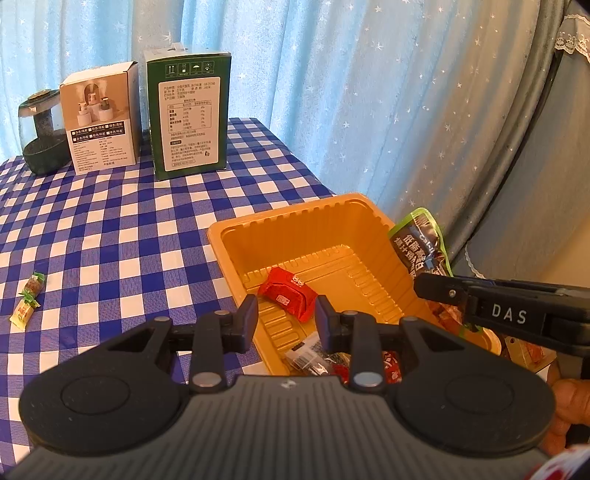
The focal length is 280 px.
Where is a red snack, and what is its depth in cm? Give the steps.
Location: (281, 287)
Endpoints: (282, 306), (299, 279)
Apparent size = sqrt((299 - 282)**2 + (306 - 279)**2) = 32 px
True size ~ 3.5 cm
Distance = focal length * true size / apparent size = 280 * 3.5 / 32 = 30.6 cm
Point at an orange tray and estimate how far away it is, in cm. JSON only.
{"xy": [335, 242], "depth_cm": 36.9}
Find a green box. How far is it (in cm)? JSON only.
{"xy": [187, 85], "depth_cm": 34.2}
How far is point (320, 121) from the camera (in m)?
0.772
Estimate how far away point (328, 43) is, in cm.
60.3
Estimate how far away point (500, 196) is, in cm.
87.4
